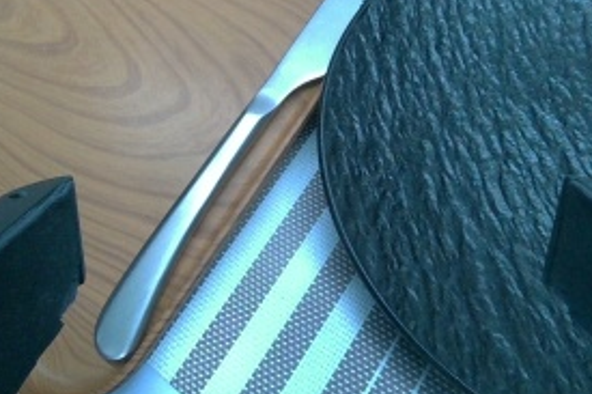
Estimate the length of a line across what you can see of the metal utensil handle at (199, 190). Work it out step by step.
Real span ≈ 11.5 cm
Edges: (103, 356), (254, 97)
Span in pixels = √((254 - 103)² + (356 - 97)²) = 300 px
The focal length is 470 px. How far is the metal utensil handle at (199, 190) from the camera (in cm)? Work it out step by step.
Distance = focal length × real span / span in pixels = 470 × 11.5 / 300 = 18.0 cm
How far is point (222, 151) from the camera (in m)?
0.19
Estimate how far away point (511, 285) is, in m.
0.15
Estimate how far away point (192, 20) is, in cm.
22.9
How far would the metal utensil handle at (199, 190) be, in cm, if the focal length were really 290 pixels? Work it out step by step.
Distance = focal length × real span / span in pixels = 290 × 11.5 / 300 = 11.1 cm
